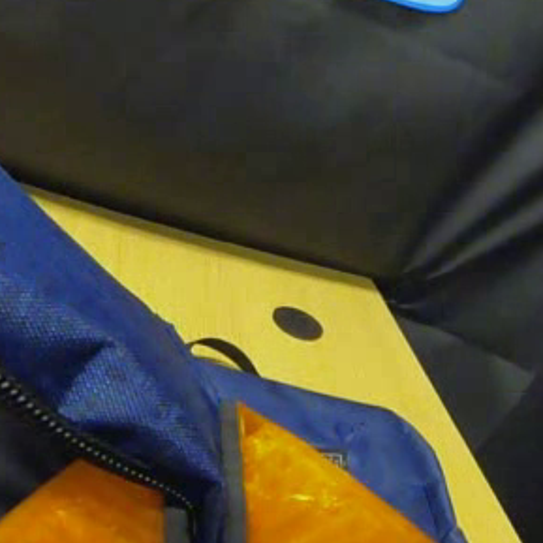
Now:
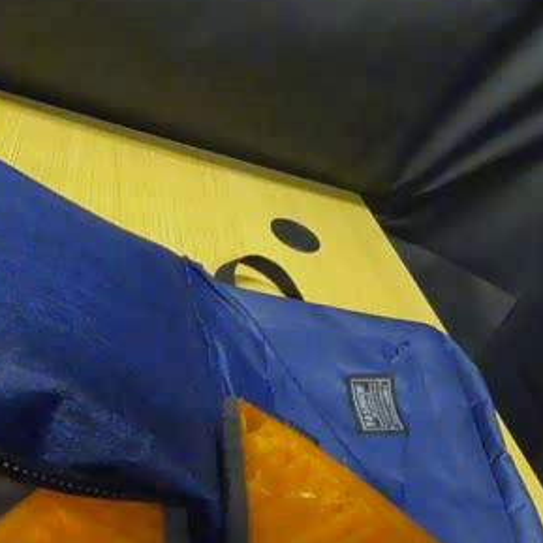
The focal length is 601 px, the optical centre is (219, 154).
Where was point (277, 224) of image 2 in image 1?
[280, 312]
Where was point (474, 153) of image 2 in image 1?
[486, 232]
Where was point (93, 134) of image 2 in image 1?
[97, 223]
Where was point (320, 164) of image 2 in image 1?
[330, 251]
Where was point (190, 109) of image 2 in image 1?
[194, 199]
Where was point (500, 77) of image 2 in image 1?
[510, 156]
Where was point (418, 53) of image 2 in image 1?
[422, 136]
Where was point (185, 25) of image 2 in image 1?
[184, 116]
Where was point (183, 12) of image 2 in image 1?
[182, 104]
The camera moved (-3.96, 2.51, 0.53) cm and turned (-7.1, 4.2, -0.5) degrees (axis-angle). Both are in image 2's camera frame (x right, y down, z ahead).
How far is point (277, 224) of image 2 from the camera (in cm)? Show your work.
Match in image 1: (280, 312)
Lens distortion: too large to triangulate
Estimated depth ≈ 54.7 cm
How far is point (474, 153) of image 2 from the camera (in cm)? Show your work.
Match in image 1: (486, 232)
Lens distortion: too large to triangulate
Estimated depth ≈ 65.2 cm
